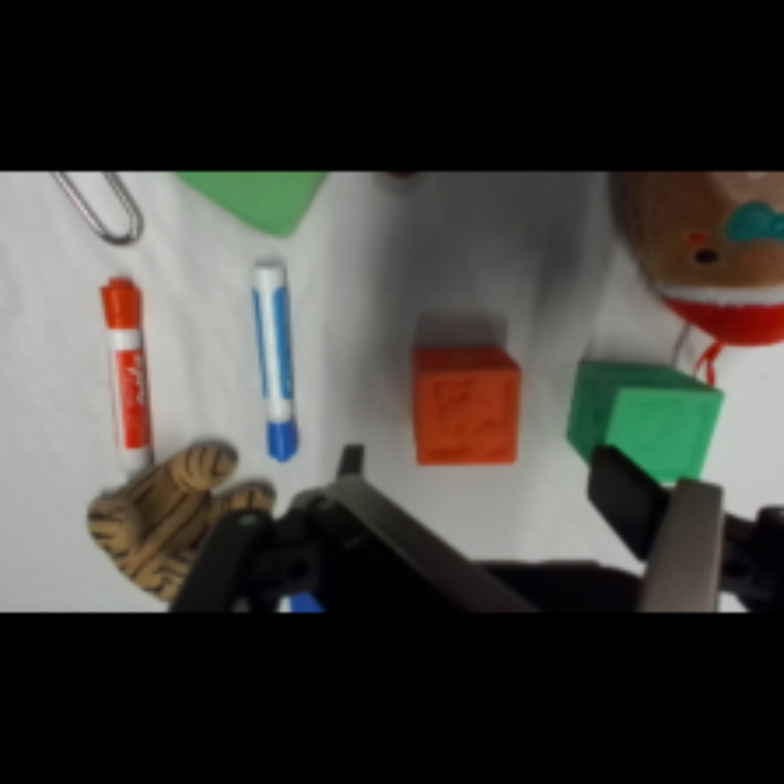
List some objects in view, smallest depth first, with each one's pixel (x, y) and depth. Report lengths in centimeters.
- blue object: [754, 222]; 17.7 cm
- brown plush toy: [712, 243]; 18.8 cm
- light green object: [271, 201]; 22.4 cm
- orange block: [467, 400]; 23.1 cm
- light green object: [663, 418]; 23.3 cm
- metal carabiner: [71, 194]; 24.1 cm
- blue marker: [271, 278]; 24.2 cm
- red marker: [120, 302]; 25.0 cm
- brown plush toy: [152, 530]; 25.7 cm

